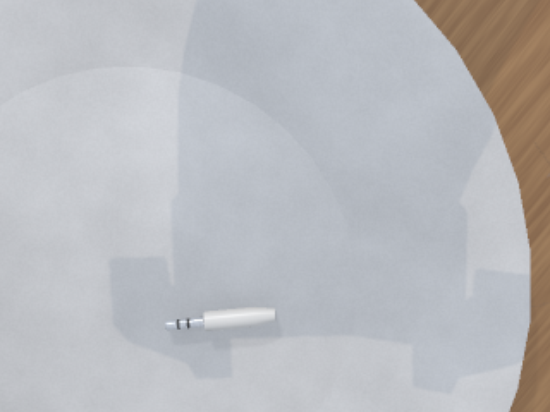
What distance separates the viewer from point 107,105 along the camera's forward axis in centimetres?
22.2

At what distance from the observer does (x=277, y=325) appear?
0.740 feet

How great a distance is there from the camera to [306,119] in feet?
0.709

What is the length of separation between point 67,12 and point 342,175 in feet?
0.343

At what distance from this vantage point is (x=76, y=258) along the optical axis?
22.7 cm

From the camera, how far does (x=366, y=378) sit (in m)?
0.223

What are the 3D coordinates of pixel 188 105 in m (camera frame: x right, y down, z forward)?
(-0.029, -0.034, 0.220)

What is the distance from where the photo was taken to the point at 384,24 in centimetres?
20.0

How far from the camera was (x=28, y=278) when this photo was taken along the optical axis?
22.9 centimetres

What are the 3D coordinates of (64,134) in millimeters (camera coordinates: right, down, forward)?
(-71, -24, 223)

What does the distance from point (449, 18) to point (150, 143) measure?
0.112 m

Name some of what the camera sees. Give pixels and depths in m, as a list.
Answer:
- plate [184, 184]: 0.223 m
- plug [226, 320]: 0.219 m

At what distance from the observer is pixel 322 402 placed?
0.227 metres

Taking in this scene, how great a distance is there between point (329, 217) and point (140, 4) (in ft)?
0.308
